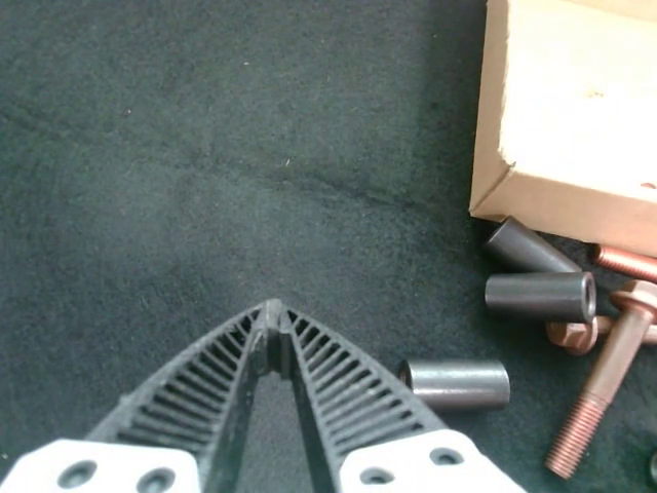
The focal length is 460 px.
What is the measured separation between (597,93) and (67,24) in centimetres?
29.6

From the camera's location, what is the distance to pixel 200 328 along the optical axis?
193 millimetres

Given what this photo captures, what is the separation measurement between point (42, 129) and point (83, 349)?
0.119 m

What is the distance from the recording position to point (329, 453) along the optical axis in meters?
0.082

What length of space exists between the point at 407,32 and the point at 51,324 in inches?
9.28

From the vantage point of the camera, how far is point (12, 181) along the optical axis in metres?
0.221

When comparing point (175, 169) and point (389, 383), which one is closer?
point (389, 383)

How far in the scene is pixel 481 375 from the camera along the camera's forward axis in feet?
0.576

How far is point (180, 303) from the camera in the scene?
197 mm

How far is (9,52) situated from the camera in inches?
10.06

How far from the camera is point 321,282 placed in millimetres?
203

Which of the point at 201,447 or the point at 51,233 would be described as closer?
the point at 201,447

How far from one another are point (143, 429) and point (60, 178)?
0.179m

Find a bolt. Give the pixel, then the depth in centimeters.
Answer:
(601, 395), 17.3 centimeters

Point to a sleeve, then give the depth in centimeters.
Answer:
(454, 382), 17.5 centimeters

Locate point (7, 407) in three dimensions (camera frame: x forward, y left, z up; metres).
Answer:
(0.177, 0.123, -0.062)

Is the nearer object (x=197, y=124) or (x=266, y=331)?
(x=266, y=331)

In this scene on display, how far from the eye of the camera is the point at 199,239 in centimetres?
20.9

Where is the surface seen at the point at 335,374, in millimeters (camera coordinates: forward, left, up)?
(101, -1, -28)
